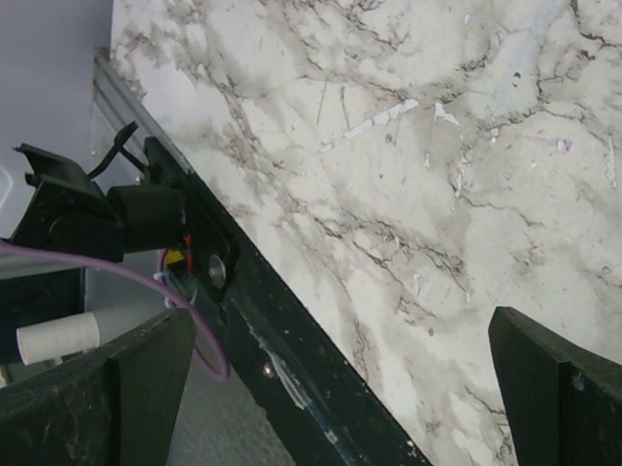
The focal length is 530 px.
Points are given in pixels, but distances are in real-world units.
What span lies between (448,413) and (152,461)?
20.0 centimetres

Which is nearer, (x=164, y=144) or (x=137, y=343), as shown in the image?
(x=137, y=343)

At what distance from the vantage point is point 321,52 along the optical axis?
0.330 metres

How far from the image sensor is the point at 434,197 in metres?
0.271

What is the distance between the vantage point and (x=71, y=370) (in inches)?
3.96

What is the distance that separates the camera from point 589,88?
199mm

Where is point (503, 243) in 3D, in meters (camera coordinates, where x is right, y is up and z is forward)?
(0.091, -0.005, 0.239)

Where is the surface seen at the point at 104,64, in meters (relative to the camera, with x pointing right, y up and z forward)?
(-0.249, 0.204, 0.667)

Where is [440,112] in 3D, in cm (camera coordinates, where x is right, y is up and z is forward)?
(6.5, 6.0, 26.1)

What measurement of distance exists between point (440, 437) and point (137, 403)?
22.1 cm

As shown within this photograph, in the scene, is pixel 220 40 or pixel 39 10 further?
pixel 39 10

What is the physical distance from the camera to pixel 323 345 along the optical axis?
0.372 meters

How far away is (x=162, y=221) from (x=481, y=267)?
1.056ft

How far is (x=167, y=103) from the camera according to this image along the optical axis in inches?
21.00

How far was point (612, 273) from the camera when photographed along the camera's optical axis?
199mm

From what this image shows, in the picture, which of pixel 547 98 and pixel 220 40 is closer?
pixel 547 98

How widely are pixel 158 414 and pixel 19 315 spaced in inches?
34.02

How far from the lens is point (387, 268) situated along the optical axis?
306 millimetres

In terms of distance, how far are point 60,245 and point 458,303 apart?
0.324m

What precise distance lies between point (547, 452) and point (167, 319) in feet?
0.306

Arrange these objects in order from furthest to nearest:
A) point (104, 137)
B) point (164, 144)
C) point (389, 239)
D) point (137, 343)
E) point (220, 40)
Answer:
1. point (104, 137)
2. point (164, 144)
3. point (220, 40)
4. point (389, 239)
5. point (137, 343)

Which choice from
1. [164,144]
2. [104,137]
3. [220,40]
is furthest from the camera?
[104,137]

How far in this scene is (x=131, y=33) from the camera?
586 mm
